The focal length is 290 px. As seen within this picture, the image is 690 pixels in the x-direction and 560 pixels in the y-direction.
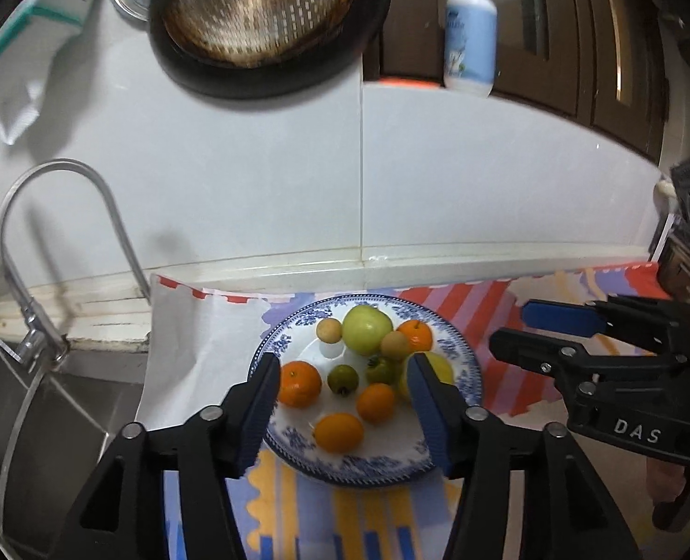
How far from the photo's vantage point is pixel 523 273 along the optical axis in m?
0.36

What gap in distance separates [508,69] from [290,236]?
0.38 meters

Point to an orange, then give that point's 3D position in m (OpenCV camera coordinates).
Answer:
(299, 383), at (-0.037, 0.084, 0.220)

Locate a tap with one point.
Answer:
(33, 316)

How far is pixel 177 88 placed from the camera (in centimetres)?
20.0

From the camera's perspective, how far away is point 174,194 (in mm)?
267

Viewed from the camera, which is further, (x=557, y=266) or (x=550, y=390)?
(x=557, y=266)

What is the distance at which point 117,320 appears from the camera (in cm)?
32.2

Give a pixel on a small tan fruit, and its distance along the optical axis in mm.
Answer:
(329, 329), 284 mm

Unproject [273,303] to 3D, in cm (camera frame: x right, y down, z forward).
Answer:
(-8.6, 2.8, 33.5)

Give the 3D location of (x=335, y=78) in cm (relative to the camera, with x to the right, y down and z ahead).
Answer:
(-0.9, -18.9, 22.1)

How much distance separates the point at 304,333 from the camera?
0.977 ft

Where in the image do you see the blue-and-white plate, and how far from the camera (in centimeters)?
(464, 361), 25.5 centimeters

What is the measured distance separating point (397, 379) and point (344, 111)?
0.25 metres

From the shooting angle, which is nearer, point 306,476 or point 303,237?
point 306,476

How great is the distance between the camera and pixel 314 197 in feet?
0.96

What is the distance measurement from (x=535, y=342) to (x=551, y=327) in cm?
4.5

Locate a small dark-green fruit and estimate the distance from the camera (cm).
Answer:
(343, 378), 23.7 cm

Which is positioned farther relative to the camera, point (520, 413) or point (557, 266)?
point (557, 266)

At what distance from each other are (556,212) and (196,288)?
1.600 feet

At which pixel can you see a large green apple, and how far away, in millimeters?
(367,328), 257 millimeters

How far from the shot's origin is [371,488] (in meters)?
0.16

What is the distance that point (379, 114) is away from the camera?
0.807 ft
